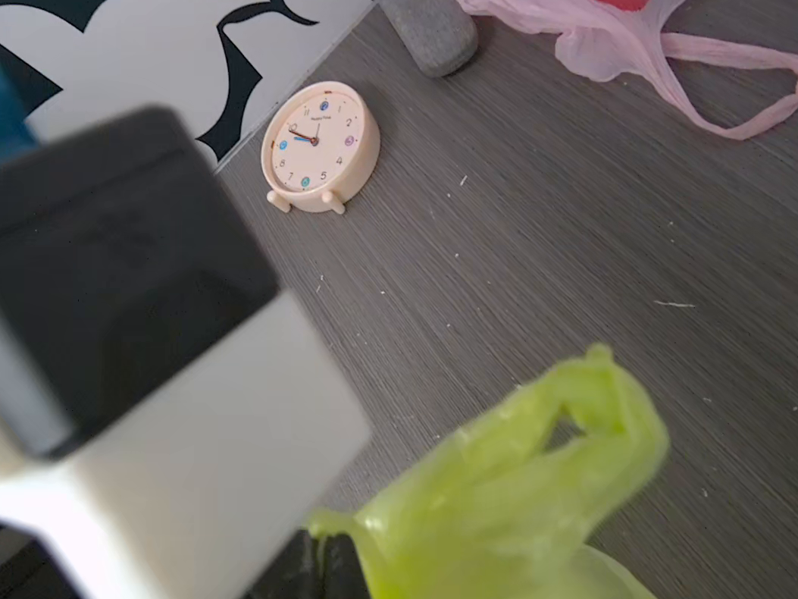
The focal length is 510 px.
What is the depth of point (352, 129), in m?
0.498
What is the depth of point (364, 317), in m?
0.463
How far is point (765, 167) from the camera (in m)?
0.345
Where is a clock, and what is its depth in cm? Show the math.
Location: (320, 138)
Edges: (317, 211), (323, 82)
Span in the image = sqrt((323 - 317)^2 + (211 - 82)^2) = 129 px
Real span: about 13.1 cm
Depth = focal length * real span / span in the image = 510 * 13.1 / 129 = 51.8 cm
